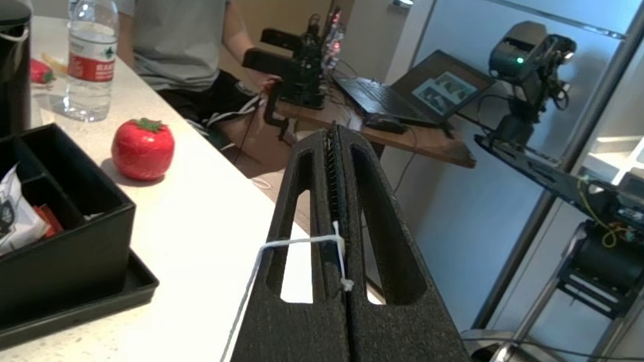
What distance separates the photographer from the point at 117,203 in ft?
1.300

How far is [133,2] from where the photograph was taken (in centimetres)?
117.6

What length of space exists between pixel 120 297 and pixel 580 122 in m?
1.360

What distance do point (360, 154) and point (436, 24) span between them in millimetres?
1752

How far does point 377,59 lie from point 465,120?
243.2cm

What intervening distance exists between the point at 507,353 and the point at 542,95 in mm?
599

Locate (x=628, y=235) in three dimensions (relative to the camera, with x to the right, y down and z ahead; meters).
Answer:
(0.640, 0.113, 1.092)

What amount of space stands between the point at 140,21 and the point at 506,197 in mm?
1160

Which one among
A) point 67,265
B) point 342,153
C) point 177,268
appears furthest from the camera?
point 177,268

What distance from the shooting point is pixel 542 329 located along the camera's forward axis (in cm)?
128.4

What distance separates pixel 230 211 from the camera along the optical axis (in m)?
0.591

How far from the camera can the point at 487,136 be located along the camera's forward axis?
1287 mm

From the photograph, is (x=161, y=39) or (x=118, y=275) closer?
(x=118, y=275)

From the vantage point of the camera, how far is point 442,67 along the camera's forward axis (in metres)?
1.554

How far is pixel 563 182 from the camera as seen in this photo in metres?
1.155

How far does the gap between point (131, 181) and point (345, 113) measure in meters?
0.767

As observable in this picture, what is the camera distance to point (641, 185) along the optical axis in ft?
3.374

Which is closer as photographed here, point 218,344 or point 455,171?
point 218,344

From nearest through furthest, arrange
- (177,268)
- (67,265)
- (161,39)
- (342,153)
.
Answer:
(342,153) → (67,265) → (177,268) → (161,39)

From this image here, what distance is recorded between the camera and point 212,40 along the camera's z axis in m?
1.430

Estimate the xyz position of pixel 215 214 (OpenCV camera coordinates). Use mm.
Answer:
(-126, 39, 578)

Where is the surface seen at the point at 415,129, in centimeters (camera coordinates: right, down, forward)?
(24.1, -13.6, 133.5)

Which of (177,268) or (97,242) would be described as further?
(177,268)
